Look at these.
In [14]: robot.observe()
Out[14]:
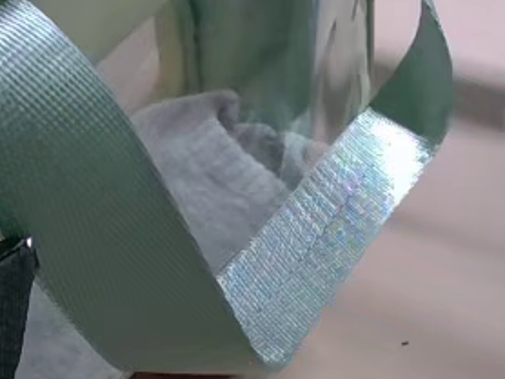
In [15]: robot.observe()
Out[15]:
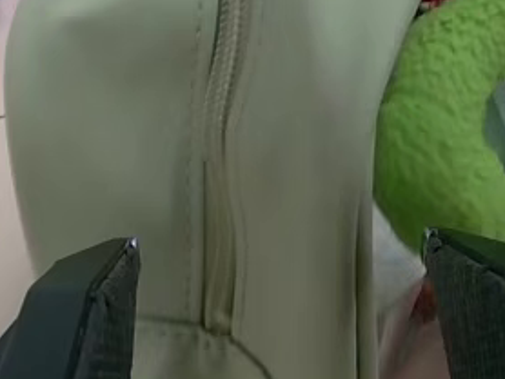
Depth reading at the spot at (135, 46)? 14.1 cm
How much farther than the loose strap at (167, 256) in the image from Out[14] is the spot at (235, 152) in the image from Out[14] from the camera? 15.0 cm
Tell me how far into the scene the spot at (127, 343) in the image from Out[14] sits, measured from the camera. 11.8 cm
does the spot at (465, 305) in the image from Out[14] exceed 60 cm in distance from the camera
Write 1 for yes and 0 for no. 0
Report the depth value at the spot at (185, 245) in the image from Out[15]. 13.9 cm
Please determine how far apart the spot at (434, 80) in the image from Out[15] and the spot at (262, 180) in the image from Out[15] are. 3.3 cm
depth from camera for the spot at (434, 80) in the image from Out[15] 12.1 cm
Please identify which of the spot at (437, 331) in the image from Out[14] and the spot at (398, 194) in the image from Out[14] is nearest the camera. the spot at (398, 194) in the image from Out[14]
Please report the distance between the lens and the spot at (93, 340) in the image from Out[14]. 11.6 cm
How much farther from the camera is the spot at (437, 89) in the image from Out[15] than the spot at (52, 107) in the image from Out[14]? 3.2 cm
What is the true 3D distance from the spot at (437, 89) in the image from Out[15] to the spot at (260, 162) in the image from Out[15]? 3.2 cm
